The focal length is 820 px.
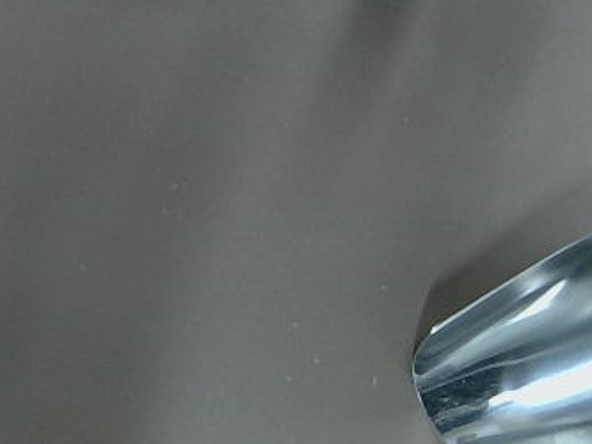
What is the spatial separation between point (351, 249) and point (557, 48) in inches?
5.31

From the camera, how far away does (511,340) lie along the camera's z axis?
36.9 cm

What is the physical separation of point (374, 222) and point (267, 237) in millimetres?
49

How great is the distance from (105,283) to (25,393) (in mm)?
59

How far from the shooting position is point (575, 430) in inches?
14.59

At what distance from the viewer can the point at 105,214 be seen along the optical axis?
36.6cm

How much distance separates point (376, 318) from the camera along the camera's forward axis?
37.9cm

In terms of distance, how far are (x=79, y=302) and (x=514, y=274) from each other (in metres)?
0.198

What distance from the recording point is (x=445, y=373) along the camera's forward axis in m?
0.373

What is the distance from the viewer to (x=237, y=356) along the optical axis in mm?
373

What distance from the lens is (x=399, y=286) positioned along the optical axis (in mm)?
379

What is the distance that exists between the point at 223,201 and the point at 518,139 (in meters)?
0.139

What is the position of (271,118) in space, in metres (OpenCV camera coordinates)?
(-0.011, -0.047, 0.371)

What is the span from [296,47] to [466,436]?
0.190 metres

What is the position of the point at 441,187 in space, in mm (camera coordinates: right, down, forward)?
(67, -16, 379)

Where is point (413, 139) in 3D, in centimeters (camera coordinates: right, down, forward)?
(5.4, -3.8, 37.7)

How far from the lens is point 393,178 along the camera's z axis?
37.7 cm

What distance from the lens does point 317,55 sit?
373 mm
